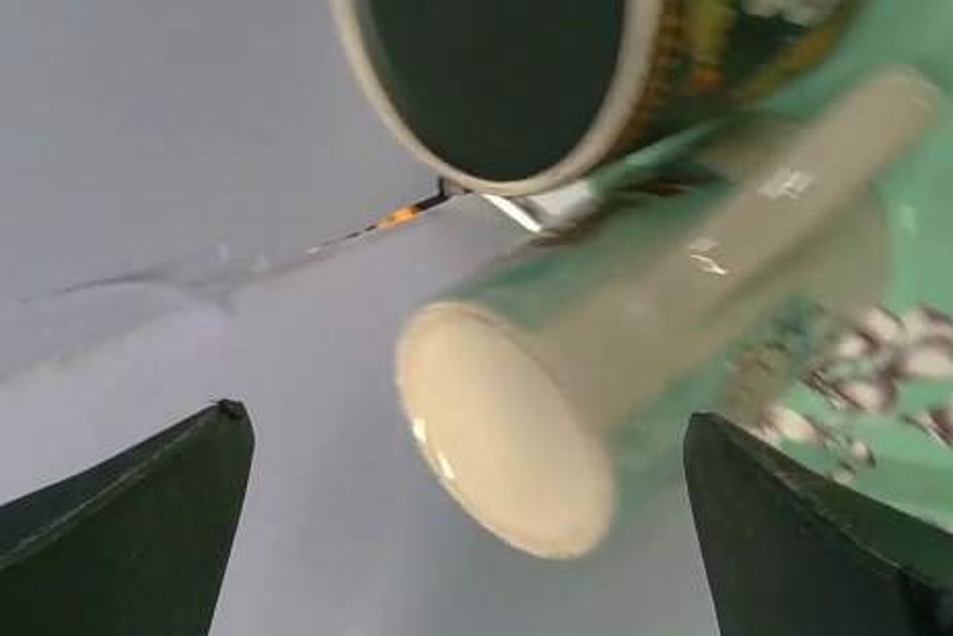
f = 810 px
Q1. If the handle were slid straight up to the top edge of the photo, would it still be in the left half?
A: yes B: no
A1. B: no

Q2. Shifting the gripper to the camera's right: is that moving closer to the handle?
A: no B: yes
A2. B: yes

